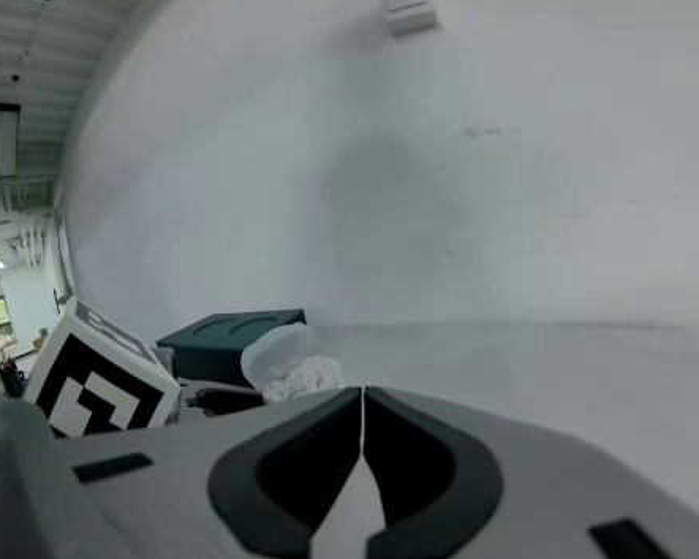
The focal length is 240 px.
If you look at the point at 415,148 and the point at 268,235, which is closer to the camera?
the point at 415,148

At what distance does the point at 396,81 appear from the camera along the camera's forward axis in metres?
0.326

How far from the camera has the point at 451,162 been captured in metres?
0.333

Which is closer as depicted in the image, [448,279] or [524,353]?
[524,353]

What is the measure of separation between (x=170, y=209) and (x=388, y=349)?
0.728 meters

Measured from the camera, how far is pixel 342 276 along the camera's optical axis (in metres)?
0.453

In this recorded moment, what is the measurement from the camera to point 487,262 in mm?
350

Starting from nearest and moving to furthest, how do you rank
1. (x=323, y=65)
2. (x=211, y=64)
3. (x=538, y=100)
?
(x=538, y=100) < (x=323, y=65) < (x=211, y=64)

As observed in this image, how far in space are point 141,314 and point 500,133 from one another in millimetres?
1339

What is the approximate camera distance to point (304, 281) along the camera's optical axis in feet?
1.600

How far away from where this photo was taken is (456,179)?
33.7cm

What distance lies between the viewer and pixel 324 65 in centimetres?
35.9

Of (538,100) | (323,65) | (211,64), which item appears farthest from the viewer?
(211,64)

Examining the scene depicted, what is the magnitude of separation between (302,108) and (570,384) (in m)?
0.597

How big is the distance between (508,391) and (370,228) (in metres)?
0.317

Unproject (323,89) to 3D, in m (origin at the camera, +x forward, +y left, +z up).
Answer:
(0.373, 0.053, 0.356)

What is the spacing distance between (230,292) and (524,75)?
0.761 metres

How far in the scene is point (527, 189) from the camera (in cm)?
29.8

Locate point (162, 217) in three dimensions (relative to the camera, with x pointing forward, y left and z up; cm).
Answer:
(64.2, 60.0, 18.8)

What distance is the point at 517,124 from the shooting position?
0.907ft

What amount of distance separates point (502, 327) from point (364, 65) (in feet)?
1.687

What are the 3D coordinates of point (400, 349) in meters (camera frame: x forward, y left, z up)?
(0.355, -0.078, -0.107)

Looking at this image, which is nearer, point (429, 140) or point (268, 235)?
point (429, 140)
